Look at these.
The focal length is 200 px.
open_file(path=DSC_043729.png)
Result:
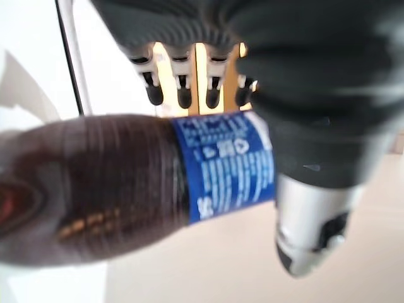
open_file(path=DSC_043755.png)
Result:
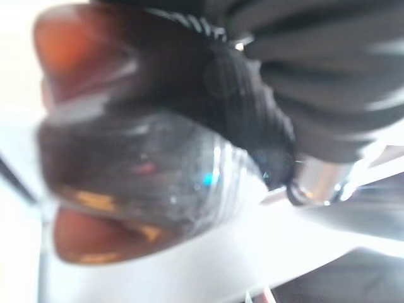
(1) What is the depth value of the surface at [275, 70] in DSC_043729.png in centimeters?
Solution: The surface at [275, 70] in DSC_043729.png sits about 5.4 cm away.
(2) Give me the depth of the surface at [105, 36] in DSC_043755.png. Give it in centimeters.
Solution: About 6.9 cm.
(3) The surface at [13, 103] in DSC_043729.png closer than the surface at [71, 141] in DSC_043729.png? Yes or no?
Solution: No.
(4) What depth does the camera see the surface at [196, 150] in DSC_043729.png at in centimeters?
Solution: Approximately 9.0 cm.
